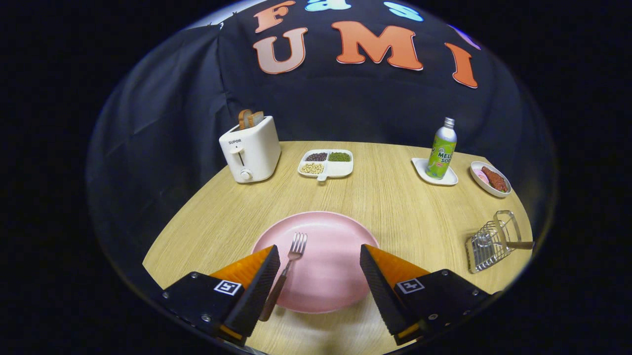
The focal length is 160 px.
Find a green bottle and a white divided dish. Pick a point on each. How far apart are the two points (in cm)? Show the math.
Green bottle: at (442, 150), depth ≈ 32.0 cm
White divided dish: at (327, 164), depth ≈ 47.1 cm
Offset across the image ≈ 29.3 cm
Depth offset = 47.1 - 32.0 = 15.1 cm
Total distance = √(offset across the image² + depth offset²) = √(29.3² + 15.1²) = 33.0 cm
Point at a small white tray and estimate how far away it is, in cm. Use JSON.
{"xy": [449, 179], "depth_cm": 36.7}
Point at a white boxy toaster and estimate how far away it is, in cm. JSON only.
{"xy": [251, 150], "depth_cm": 38.0}
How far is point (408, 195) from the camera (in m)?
0.349
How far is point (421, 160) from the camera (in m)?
0.457
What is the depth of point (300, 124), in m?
0.745
